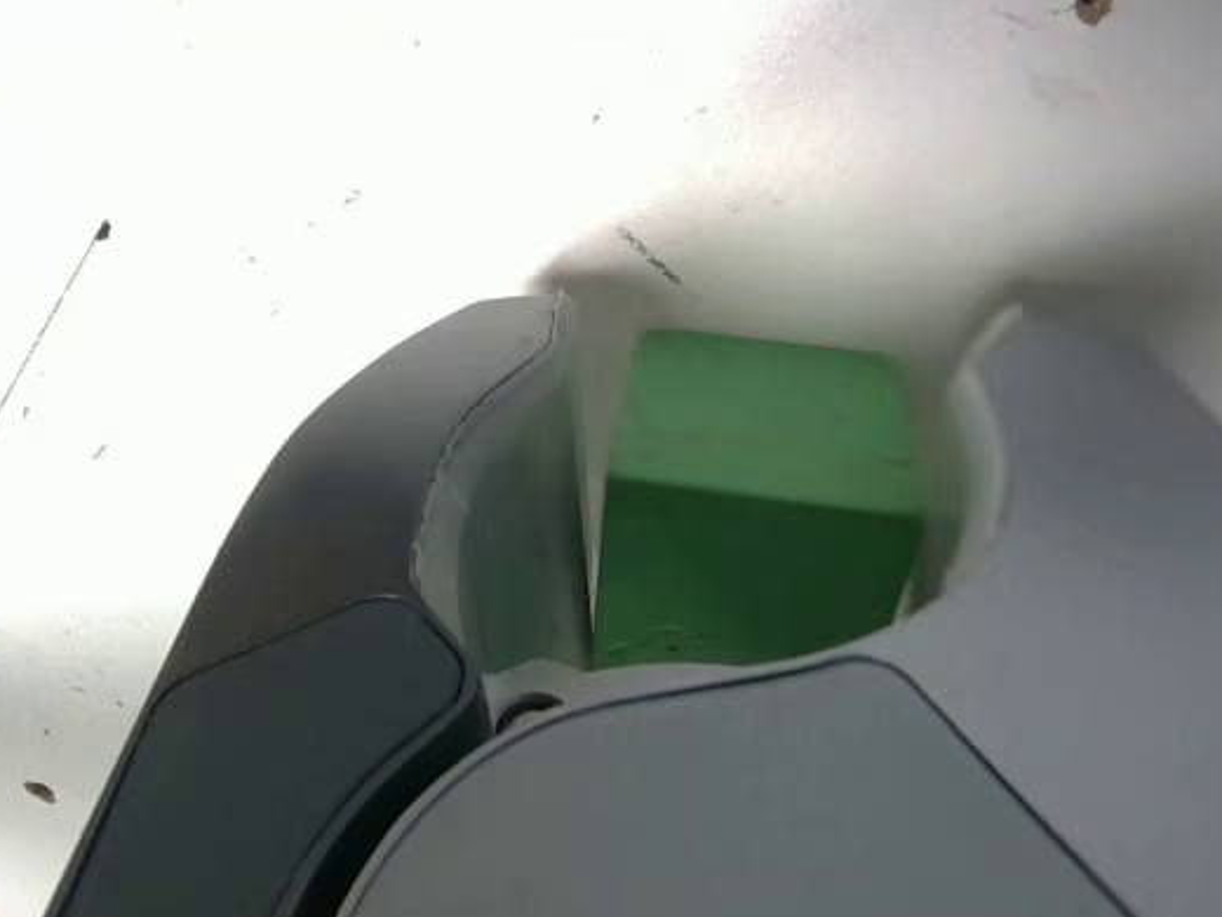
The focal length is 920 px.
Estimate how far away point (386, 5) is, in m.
0.13
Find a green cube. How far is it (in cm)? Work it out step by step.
Position in the image: (762, 516)
Edge pixels: (607, 496), (921, 521)
Size in pixels = √((921 − 607)² + (521 − 496)²) = 315 px
Physical size ≈ 4.0 cm
Depth = focal length × physical size / size in pixels = 920 × 4.0 / 315 = 11.7 cm
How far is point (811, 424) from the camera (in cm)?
13.1
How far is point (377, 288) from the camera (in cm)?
15.6
